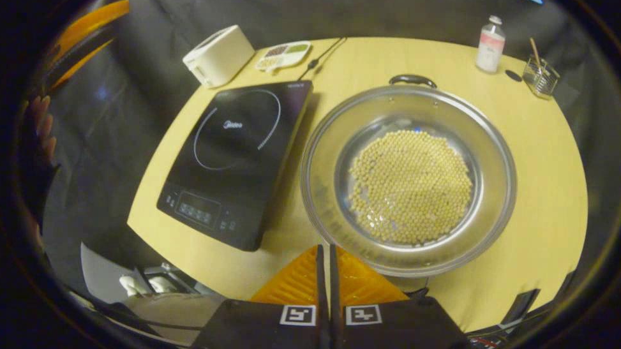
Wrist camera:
Where in the image do you see the induction cooktop, and how far from the camera (in millimetres)? Answer in JSON.
=> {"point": [237, 157], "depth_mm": 313}
Where in the image do you see a divided dish, and how far from the camera (in millimetres)? Answer in JSON.
=> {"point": [283, 55], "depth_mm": 517}
What's the range from the camera to the steel pot at (409,176) in millimetres? Answer in JSON.
=> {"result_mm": 272}
Judging by depth only, is the surface at (384,193) nearer to the viewer than the white toaster? Answer in JSON.
=> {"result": true}
